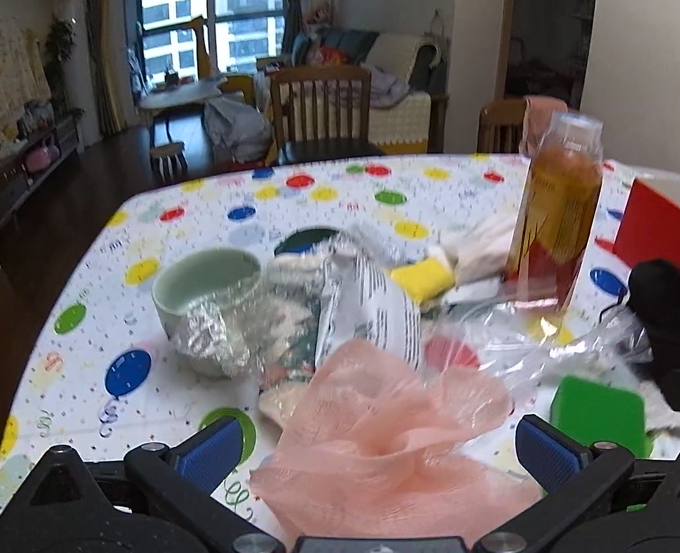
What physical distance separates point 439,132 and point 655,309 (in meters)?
1.954

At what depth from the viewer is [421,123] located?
1.956 m

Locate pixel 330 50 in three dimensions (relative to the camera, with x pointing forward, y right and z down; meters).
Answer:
(3.073, -0.115, -1.816)

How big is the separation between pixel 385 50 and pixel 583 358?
2361 millimetres

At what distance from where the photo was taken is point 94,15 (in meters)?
3.187

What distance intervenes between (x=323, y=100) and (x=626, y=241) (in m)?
1.594

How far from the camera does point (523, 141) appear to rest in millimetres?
1155

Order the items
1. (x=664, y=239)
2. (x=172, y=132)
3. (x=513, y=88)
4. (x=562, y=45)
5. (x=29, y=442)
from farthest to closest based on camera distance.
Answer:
(x=172, y=132) → (x=513, y=88) → (x=562, y=45) → (x=664, y=239) → (x=29, y=442)

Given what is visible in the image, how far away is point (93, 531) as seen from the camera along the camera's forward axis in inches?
2.03

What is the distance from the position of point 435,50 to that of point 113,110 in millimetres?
3493

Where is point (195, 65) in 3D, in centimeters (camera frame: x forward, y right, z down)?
(397.8, -157.8, -227.6)

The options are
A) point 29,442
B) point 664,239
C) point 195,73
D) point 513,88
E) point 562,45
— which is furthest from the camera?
point 195,73

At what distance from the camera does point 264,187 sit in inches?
23.83

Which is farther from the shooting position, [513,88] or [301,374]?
[513,88]

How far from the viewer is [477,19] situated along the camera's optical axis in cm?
180.8

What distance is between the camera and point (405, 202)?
551 millimetres

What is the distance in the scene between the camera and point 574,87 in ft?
9.083

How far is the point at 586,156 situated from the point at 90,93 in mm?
4698

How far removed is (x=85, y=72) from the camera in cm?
341.3

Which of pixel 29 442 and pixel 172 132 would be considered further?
pixel 172 132

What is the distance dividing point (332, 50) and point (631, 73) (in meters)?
2.612

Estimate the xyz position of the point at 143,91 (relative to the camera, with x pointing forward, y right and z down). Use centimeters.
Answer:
(400.7, -219.3, -206.8)

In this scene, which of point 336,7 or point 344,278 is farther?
point 336,7
